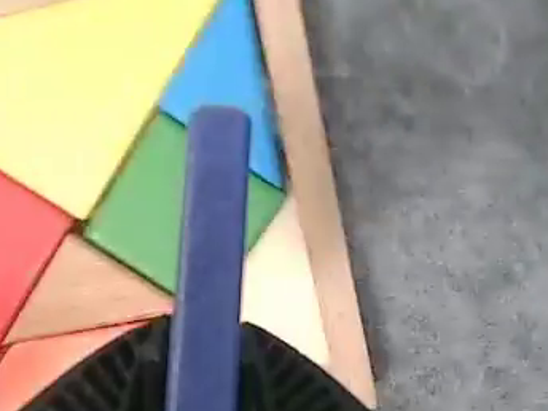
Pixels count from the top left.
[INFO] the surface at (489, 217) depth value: 18.5 centimetres
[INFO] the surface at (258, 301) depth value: 18.6 centimetres
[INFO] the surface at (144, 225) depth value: 17.7 centimetres
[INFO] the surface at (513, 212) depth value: 18.4 centimetres
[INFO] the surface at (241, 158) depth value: 11.7 centimetres
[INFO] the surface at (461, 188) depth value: 18.3 centimetres
